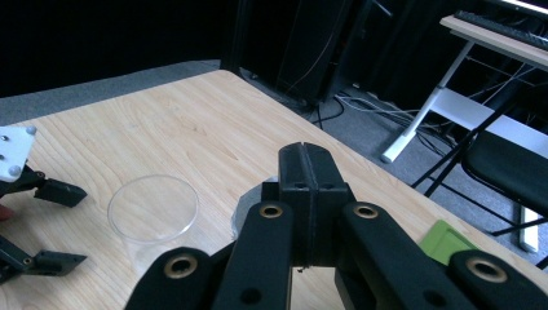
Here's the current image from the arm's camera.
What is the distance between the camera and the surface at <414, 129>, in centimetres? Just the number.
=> 178.6
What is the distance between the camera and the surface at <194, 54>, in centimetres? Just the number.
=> 173.8
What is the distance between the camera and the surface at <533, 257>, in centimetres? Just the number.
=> 130.1
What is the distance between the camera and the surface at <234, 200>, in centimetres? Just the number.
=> 37.4
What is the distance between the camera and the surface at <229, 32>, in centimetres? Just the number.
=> 145.6
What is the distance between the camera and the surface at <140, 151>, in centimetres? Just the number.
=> 39.9
